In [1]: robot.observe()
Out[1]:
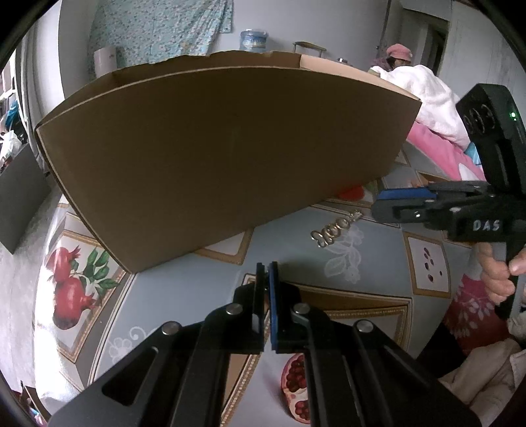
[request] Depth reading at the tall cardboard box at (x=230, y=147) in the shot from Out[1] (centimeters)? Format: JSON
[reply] {"answer_cm": 9}
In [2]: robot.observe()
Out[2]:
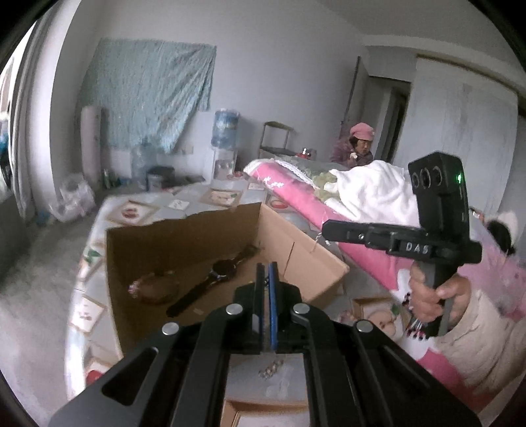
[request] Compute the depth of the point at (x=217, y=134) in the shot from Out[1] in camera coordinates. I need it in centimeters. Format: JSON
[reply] {"answer_cm": 8}
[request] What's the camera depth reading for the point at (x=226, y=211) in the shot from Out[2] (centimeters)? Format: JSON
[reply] {"answer_cm": 36}
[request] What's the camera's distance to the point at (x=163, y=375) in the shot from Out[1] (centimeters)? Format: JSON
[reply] {"answer_cm": 4}
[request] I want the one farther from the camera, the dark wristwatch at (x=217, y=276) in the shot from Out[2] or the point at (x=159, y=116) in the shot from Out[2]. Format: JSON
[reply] {"answer": "point at (x=159, y=116) in the shot from Out[2]"}
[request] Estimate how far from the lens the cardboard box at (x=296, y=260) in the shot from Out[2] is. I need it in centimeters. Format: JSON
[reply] {"answer_cm": 36}
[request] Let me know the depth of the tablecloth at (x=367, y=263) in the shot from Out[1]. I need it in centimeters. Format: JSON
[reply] {"answer_cm": 14}
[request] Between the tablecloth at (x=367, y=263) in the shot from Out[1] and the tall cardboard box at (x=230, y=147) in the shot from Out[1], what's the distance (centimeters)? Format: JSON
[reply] {"answer_cm": 13}
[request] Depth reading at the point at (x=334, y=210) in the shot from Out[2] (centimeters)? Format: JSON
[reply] {"answer_cm": 65}
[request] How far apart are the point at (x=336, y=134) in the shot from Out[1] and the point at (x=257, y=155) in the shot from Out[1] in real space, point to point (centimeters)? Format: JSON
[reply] {"answer_cm": 6}
